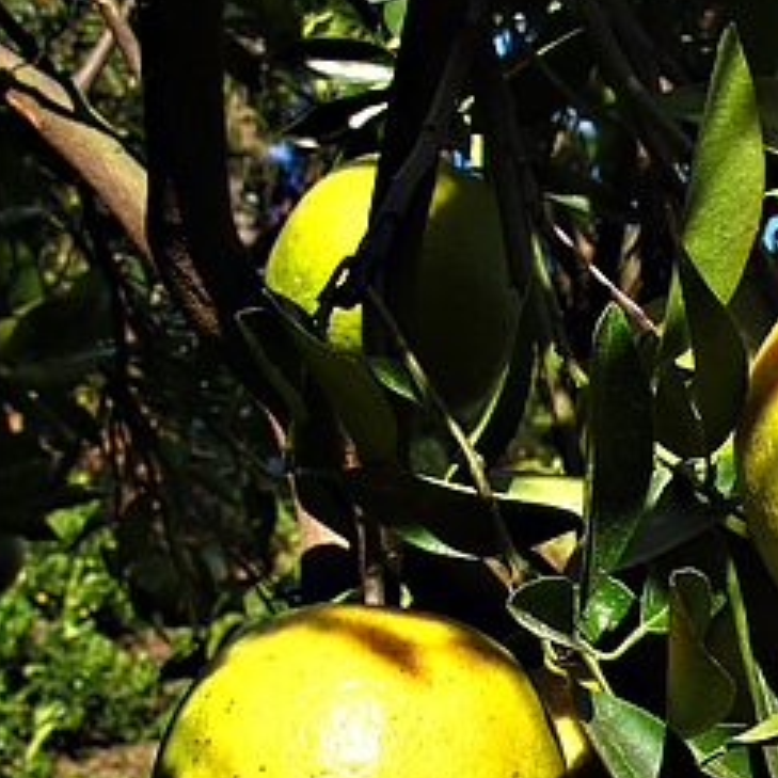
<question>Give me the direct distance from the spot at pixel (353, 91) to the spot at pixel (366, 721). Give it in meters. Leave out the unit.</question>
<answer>0.225</answer>
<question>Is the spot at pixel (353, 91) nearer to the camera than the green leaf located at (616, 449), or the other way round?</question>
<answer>green leaf located at (616, 449)</answer>
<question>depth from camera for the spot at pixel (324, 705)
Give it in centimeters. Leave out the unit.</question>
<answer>53.5</answer>
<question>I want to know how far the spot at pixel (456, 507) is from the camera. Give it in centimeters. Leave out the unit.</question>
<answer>53.8</answer>
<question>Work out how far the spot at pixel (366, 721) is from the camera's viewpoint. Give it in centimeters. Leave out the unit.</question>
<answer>53.4</answer>
